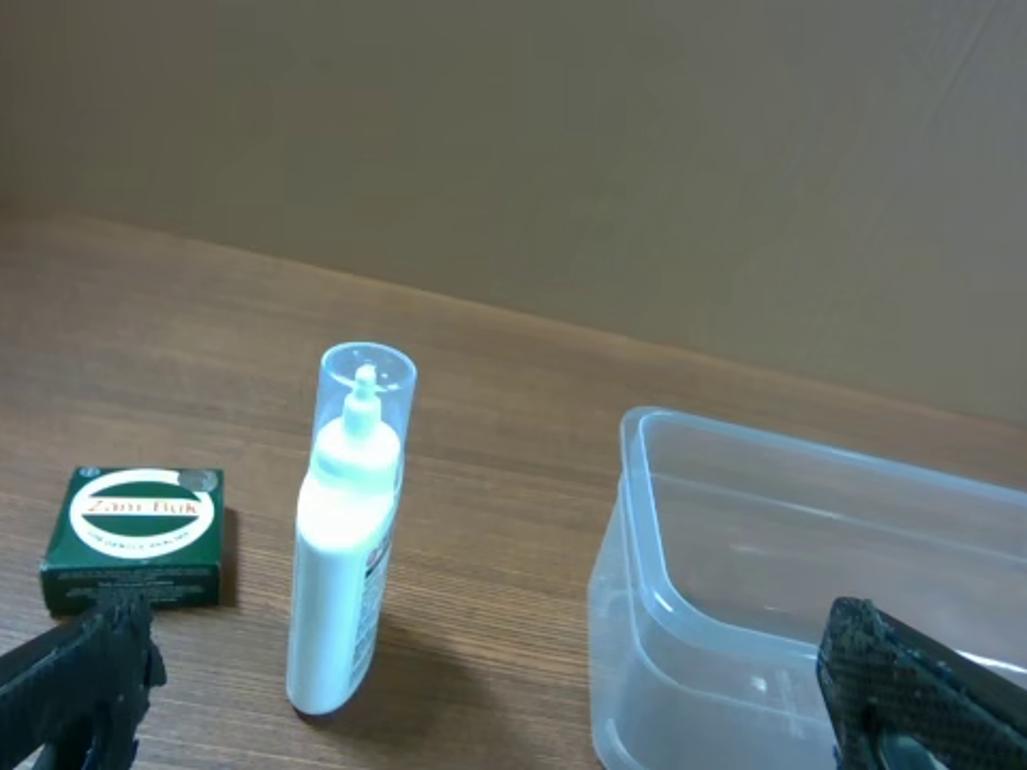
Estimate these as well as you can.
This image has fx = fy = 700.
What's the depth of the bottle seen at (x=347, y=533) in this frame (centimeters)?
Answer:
20.9 cm
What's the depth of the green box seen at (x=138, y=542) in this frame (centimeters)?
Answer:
27.7 cm
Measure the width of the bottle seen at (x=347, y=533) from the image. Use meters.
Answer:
0.030 m
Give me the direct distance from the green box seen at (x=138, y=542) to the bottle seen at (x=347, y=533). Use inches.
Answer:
4.8 in
